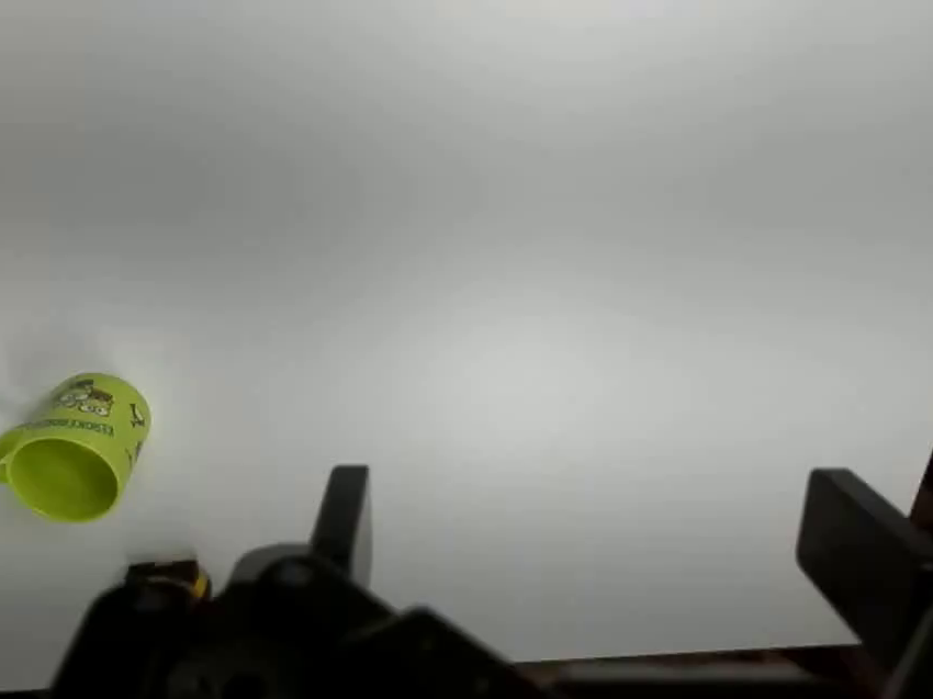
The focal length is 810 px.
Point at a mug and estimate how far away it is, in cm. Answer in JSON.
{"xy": [112, 421], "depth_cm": 64.1}
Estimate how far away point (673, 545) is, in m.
0.82
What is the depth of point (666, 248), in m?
0.65
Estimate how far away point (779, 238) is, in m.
0.65
